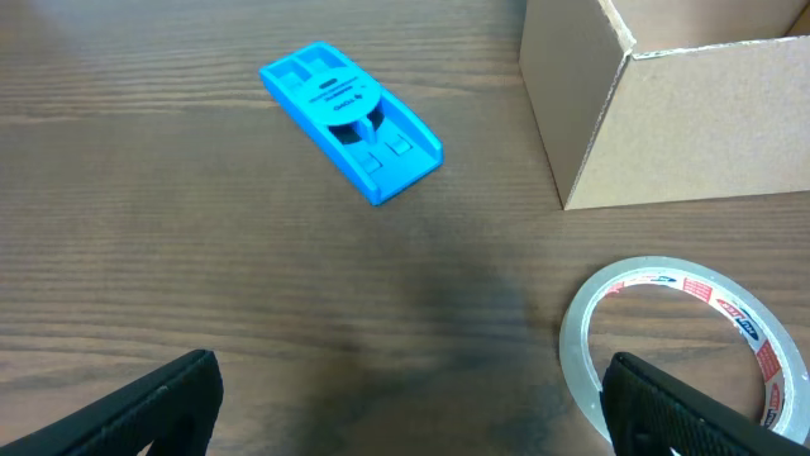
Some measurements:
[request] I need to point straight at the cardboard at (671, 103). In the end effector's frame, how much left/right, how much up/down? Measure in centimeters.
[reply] You'd move 10.7 cm right and 4.5 cm up.
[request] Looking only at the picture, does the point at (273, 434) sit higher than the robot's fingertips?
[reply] No.
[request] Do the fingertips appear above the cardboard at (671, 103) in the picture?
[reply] No.
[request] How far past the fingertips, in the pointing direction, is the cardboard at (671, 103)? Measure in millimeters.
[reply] Still 100 mm.
